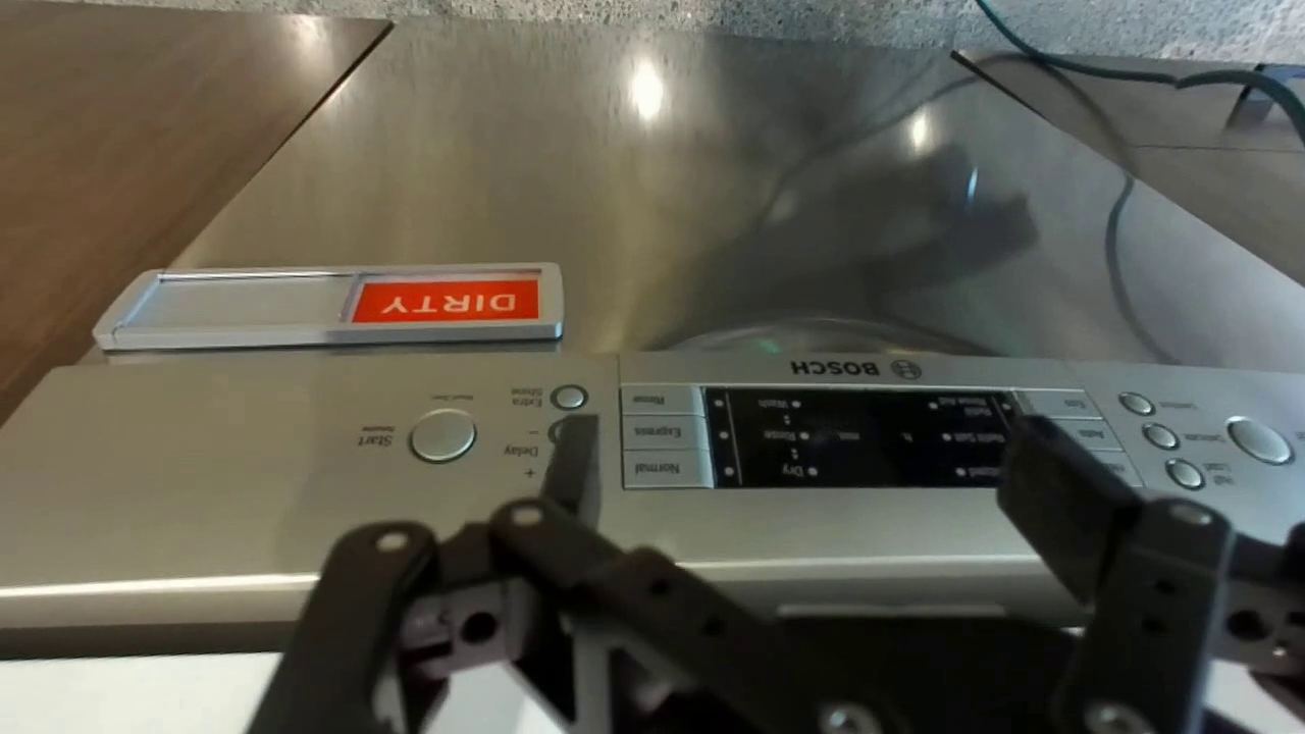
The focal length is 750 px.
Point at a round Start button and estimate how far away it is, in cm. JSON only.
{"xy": [441, 436], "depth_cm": 24.3}
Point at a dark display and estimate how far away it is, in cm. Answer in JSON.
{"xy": [855, 438], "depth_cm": 25.8}
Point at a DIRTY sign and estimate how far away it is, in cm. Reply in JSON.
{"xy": [447, 304], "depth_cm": 31.1}
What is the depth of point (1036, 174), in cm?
53.0
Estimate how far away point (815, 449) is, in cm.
25.3
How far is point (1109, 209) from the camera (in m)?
0.491
